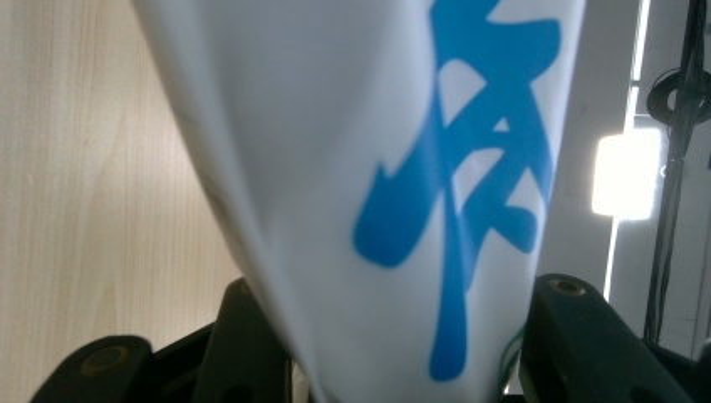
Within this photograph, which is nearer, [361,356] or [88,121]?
[361,356]

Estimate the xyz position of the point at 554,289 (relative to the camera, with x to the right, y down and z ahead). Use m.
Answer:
(0.039, 0.017, 0.071)

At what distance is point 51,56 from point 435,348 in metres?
0.17

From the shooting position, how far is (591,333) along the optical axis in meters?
0.06

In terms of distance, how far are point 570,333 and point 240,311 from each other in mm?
58

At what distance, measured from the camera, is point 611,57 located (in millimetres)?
1617

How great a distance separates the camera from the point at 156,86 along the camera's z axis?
0.21 m

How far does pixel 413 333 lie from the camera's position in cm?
6.0

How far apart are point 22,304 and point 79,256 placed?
0.097 ft

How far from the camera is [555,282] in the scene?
0.239ft

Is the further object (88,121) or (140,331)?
(140,331)

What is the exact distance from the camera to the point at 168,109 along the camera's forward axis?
22.4cm

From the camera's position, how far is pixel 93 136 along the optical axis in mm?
166

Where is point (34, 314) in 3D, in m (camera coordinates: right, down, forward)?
(-0.130, 0.046, 0.147)

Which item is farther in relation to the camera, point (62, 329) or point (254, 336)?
point (62, 329)

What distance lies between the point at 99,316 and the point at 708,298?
2598 millimetres

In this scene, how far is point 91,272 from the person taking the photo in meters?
0.17

